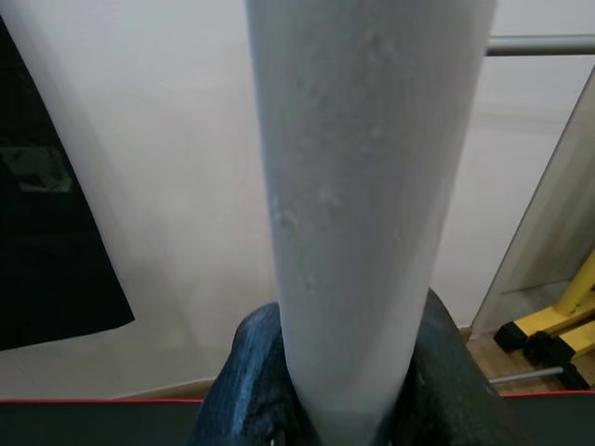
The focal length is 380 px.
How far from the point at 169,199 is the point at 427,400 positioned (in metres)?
0.545

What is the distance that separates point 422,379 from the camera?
63mm

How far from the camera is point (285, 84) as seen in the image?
55mm

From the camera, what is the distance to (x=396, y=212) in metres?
0.057

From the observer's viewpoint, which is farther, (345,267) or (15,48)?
(15,48)

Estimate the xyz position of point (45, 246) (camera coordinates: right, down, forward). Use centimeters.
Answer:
(-33.0, 3.9, 49.0)

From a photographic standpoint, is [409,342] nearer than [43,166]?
Yes

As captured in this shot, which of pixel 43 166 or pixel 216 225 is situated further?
pixel 216 225

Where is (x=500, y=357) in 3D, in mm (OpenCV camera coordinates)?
(497, 344, 920)

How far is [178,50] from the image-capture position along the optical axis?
1.374 ft

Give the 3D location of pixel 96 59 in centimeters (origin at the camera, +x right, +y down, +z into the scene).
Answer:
(-21.8, -17.1, 40.6)

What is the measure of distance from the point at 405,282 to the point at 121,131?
0.487 m

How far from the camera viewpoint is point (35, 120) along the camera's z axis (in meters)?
0.385

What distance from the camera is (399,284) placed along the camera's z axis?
2.38 inches

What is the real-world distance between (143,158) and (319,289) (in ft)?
1.624

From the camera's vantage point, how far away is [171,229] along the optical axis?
0.601m

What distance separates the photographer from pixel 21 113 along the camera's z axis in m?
0.378

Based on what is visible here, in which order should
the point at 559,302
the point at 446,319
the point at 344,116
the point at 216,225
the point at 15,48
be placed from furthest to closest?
the point at 559,302 > the point at 216,225 > the point at 15,48 > the point at 446,319 > the point at 344,116

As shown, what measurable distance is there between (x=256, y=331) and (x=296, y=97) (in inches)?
1.70

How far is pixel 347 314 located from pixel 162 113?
463mm

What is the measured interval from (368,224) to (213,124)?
1.523 ft

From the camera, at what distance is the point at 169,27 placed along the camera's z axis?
0.401 meters

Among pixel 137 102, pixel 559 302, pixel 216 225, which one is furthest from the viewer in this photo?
pixel 559 302
